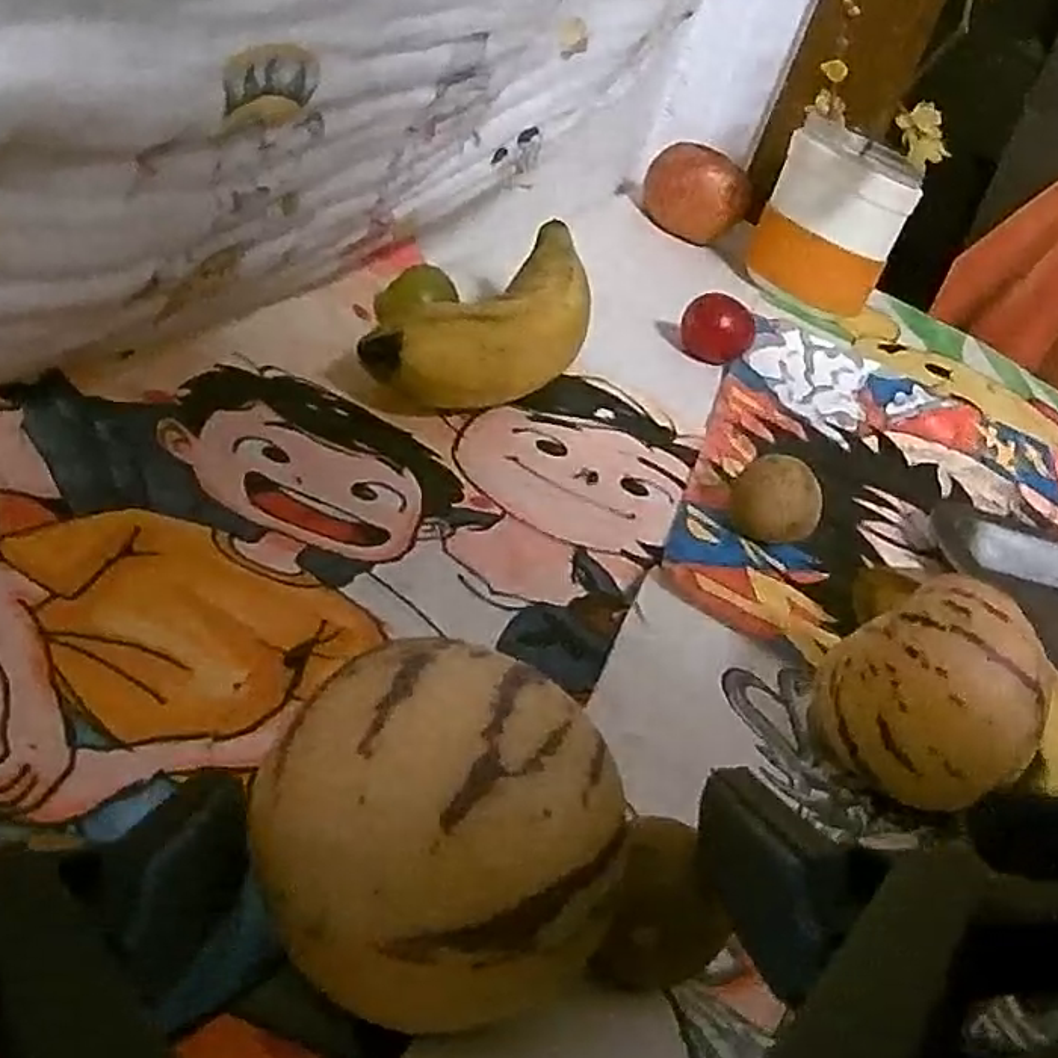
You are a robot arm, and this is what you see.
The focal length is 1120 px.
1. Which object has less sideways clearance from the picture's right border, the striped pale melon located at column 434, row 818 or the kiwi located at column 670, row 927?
The kiwi
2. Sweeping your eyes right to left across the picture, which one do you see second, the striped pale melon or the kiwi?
The striped pale melon
